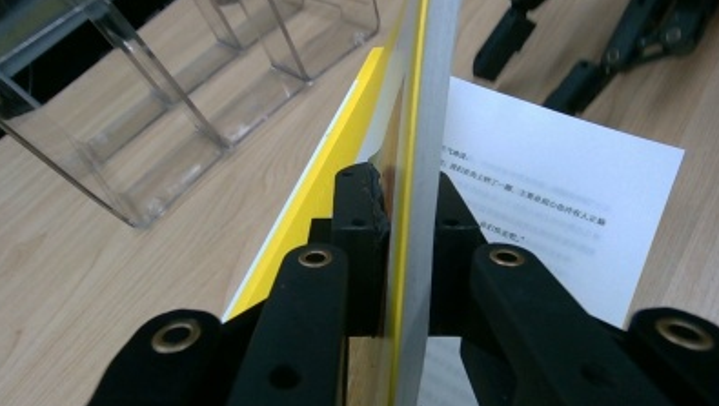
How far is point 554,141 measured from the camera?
0.562 ft

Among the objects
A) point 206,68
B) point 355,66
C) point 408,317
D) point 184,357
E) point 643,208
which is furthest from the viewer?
point 206,68

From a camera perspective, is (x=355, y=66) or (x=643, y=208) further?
(x=355, y=66)

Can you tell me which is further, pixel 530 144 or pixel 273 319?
pixel 530 144

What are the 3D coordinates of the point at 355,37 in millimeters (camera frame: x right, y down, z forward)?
(-3, -135, 323)

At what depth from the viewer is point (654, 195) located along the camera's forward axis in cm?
15.5

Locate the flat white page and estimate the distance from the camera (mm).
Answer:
(559,199), 162 mm

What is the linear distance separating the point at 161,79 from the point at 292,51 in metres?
0.089

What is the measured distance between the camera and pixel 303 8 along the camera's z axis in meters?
0.372

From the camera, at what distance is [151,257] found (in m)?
0.250

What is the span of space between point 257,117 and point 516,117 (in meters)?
0.189

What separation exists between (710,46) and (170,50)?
1.431 ft

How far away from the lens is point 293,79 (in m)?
0.312

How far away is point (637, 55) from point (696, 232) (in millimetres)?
83

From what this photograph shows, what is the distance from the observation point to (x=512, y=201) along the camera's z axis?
16.7 cm

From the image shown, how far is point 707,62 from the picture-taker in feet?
0.717

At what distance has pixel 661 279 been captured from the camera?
16.4 centimetres

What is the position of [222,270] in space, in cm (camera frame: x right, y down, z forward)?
(-7.9, 3.9, 22.9)
